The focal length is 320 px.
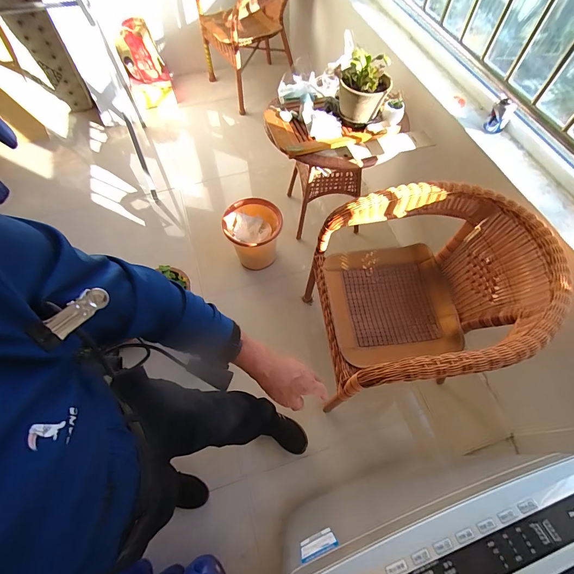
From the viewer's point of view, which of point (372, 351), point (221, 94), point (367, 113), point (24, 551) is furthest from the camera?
point (221, 94)

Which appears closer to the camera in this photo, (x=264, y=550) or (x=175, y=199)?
(x=264, y=550)

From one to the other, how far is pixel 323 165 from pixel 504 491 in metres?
1.09

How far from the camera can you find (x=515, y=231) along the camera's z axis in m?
0.92

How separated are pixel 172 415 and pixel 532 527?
57.9cm

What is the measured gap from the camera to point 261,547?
3.656 ft

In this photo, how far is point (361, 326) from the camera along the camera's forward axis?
1077 millimetres

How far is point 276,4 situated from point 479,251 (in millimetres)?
1912

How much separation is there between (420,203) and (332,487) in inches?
41.24

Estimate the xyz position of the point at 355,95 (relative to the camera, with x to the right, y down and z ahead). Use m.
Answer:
(0.245, -0.682, 1.130)

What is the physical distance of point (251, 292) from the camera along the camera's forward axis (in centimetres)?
172.7

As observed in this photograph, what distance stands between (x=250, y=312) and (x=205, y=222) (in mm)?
732

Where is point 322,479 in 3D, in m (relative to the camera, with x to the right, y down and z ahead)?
(0.131, 0.717, 1.185)

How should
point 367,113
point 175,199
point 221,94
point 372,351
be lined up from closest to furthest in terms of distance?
point 372,351 → point 367,113 → point 175,199 → point 221,94

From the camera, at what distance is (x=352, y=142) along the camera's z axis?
47.28 inches

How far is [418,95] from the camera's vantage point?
136.0cm

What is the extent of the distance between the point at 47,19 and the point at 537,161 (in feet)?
8.82

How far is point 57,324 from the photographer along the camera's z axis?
0.23 m

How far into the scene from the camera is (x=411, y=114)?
1.46m

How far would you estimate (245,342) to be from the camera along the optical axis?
0.50 meters

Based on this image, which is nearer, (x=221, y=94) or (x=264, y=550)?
(x=264, y=550)

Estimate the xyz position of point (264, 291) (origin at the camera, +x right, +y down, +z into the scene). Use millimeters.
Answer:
(-119, 22, 1723)

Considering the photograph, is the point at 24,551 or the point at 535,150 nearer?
the point at 24,551
